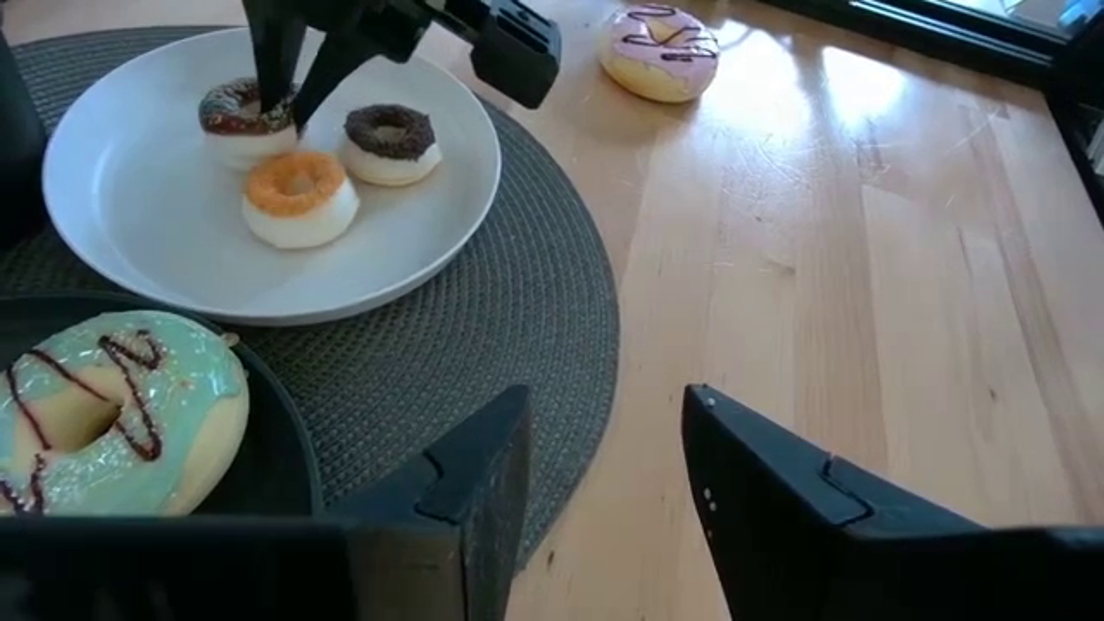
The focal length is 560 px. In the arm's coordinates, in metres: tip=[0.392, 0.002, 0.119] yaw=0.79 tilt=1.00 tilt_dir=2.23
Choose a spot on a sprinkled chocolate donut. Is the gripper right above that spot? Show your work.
Sprinkled chocolate donut: pixel (388, 130)
Going straight down, the gripper lands at: (524, 558)
Gap right in the picture: about -0.080 m
Gap up in the picture: about 0.193 m
Picture right, in the arm's axes = (cos(yaw), sin(yaw)) = (cos(0.79), sin(0.79)) = (0.704, 0.710)
Picture up, in the arm's axes = (-sin(yaw), cos(yaw)) = (-0.710, 0.704)
Move = gap right * picture right + gap up * picture up = -0.080 * (0.704, 0.710) + 0.193 * (-0.710, 0.704) = (-0.193, 0.079) m
New position = tip + move = (0.392, 0.002) + (-0.193, 0.079) = (0.199, 0.081) m
Length of the move = sqrt((-0.193)^2 + 0.079^2) = 0.209 m
Lined up (within 0.02 m)? 0.209 >= 0.02, so no
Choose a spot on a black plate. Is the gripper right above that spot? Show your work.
Black plate: pixel (269, 485)
Going straight down, the gripper lands at: (524, 558)
Gap right in the picture: about -0.089 m
Gap up in the picture: about 0.016 m
Picture right, in the arm's axes = (cos(yaw), sin(yaw)) = (cos(0.79), sin(0.79)) = (0.704, 0.710)
Picture up, in the arm's axes = (-sin(yaw), cos(yaw)) = (-0.710, 0.704)
Move = gap right * picture right + gap up * picture up = -0.089 * (0.704, 0.710) + 0.016 * (-0.710, 0.704) = (-0.074, -0.052) m
New position = tip + move = (0.392, 0.002) + (-0.074, -0.052) = (0.318, -0.050) m
Length of the move = sqrt((-0.074)^2 + (-0.052)^2) = 0.090 m
Lined up (within 0.02 m)? 0.090 >= 0.02, so no
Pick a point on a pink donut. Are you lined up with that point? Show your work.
Pink donut: pixel (661, 50)
Going straight down, the gripper lands at: (524, 558)
Gap right in the picture: about 0.076 m
Gap up in the picture: about 0.314 m
Picture right, in the arm's axes = (cos(yaw), sin(yaw)) = (cos(0.79), sin(0.79)) = (0.704, 0.710)
Picture up, in the arm's axes = (-sin(yaw), cos(yaw)) = (-0.710, 0.704)
Move = gap right * picture right + gap up * picture up = 0.076 * (0.704, 0.710) + 0.314 * (-0.710, 0.704) = (-0.169, 0.275) m
New position = tip + move = (0.392, 0.002) + (-0.169, 0.275) = (0.223, 0.277) m
Length of the move = sqrt((-0.169)^2 + 0.275^2) = 0.323 m
Lined up (within 0.02 m)? 0.323 >= 0.02, so no
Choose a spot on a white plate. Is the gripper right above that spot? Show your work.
White plate: pixel (144, 199)
Going straight down, the gripper lands at: (524, 558)
Gap right in the picture: about -0.182 m
Gap up in the picture: about 0.144 m
Picture right, in the arm's axes = (cos(yaw), sin(yaw)) = (cos(0.79), sin(0.79)) = (0.704, 0.710)
Picture up, in the arm's axes = (-sin(yaw), cos(yaw)) = (-0.710, 0.704)
Move = gap right * picture right + gap up * picture up = -0.182 * (0.704, 0.710) + 0.144 * (-0.710, 0.704) = (-0.230, -0.028) m
New position = tip + move = (0.392, 0.002) + (-0.230, -0.028) = (0.162, -0.026) m
Length of the move = sqrt((-0.230)^2 + (-0.028)^2) = 0.232 m
Lined up (within 0.02 m)? 0.232 >= 0.02, so no
